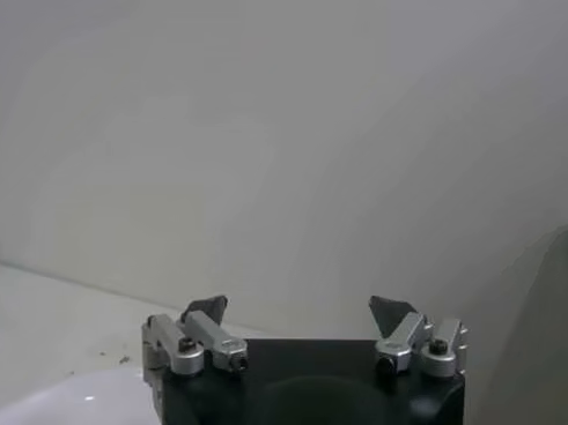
Tell me the distance from the viewpoint to the point at (318, 157). I need it in cm.

51.8 centimetres.

how much deeper in the frame is the point at (473, 392) than the point at (267, 382)
I need it in cm.

43.2 centimetres.

Distance from camera to the point at (87, 155): does it exceed 30 centimetres? (Y/N)

Y.

